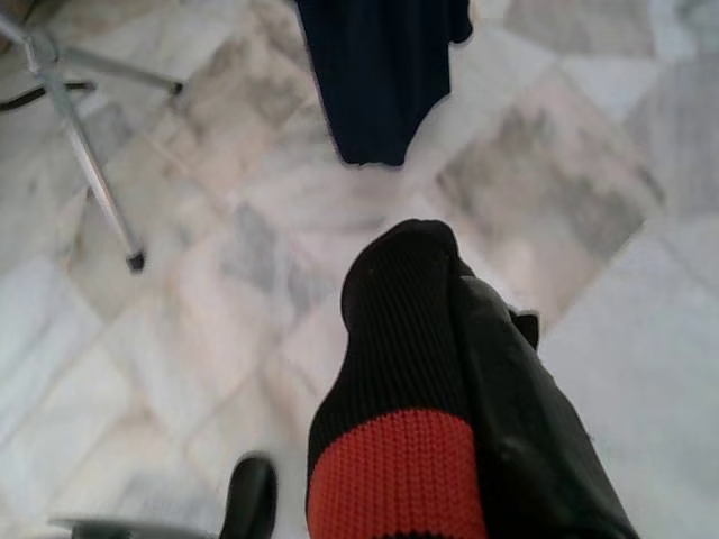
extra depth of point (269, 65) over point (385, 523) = 950 mm
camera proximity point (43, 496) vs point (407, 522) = point (407, 522)
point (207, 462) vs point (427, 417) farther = point (207, 462)
